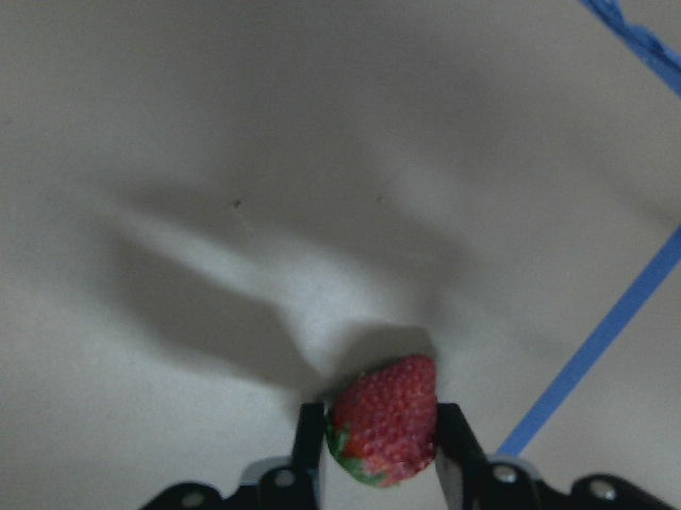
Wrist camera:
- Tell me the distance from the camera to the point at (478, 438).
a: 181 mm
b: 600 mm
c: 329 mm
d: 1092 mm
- a
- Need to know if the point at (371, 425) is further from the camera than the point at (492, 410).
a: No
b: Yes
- a
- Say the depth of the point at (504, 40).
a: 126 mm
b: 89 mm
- a
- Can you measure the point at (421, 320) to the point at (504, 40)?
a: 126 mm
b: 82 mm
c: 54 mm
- b
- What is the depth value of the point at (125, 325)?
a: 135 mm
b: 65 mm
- a
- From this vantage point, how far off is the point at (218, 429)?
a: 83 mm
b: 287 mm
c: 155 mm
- c
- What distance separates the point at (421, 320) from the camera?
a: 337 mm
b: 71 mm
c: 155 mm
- c
